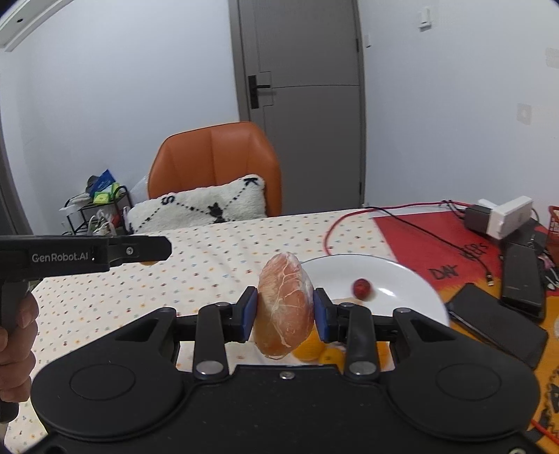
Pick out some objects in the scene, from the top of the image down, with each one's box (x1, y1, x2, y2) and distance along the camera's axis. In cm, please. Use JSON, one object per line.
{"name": "gray door", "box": [239, 0, 364, 214], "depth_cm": 148.5}
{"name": "orange leather chair", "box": [147, 122, 282, 217], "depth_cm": 90.0}
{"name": "white fluffy pillow", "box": [128, 174, 266, 234], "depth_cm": 83.1}
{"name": "black metal rack", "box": [64, 185, 133, 235], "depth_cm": 173.9}
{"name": "white plate", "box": [302, 254, 449, 326], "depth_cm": 29.6}
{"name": "red fruit", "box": [352, 278, 372, 300], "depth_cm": 30.0}
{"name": "orange fruit", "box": [292, 325, 326, 361], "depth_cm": 22.8}
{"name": "orange fruit", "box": [318, 347, 345, 373], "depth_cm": 22.1}

